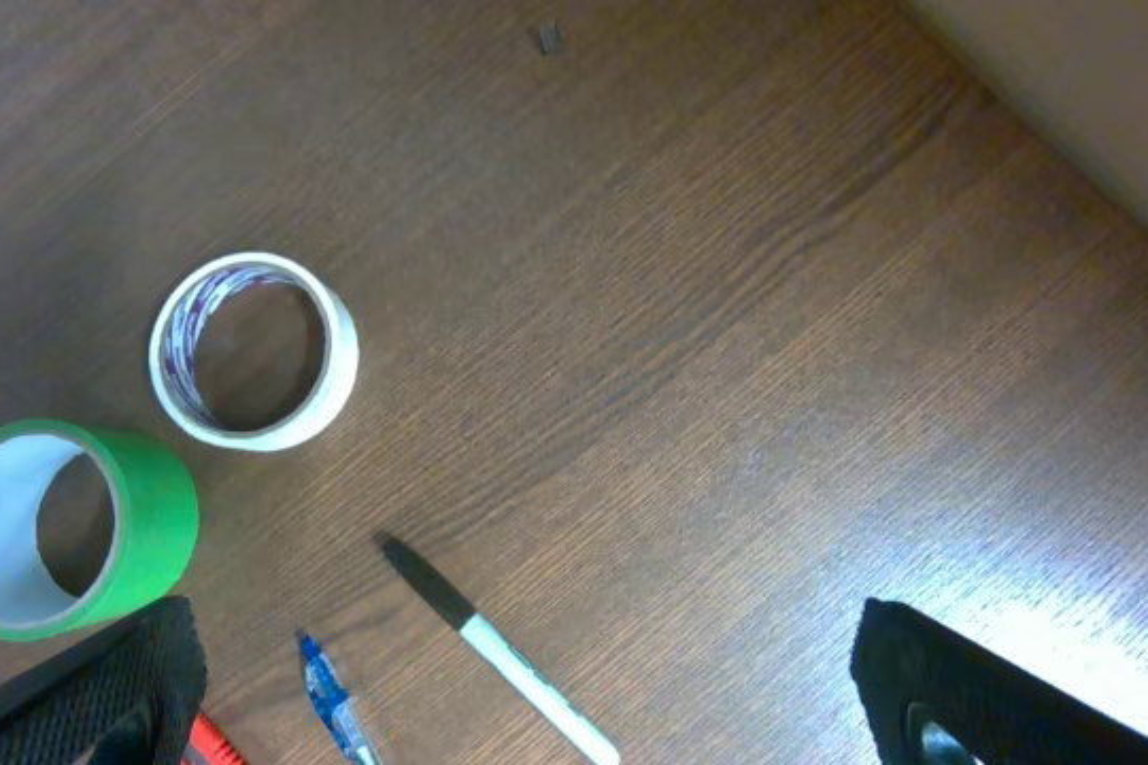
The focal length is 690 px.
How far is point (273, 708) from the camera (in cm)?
30.7
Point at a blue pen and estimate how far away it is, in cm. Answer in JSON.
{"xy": [330, 698], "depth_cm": 30.0}
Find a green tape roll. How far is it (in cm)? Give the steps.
Position in the image: (3, 596)
Edges: (35, 422), (86, 624)
Span in the image = √((86 - 35)² + (624 - 422)²) = 208 px
Actual span ≈ 8.6 cm
Depth = focal length · actual span / span in the image = 690 · 8.6 / 208 = 28.5 cm
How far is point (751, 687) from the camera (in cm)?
29.3
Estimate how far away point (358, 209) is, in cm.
34.3
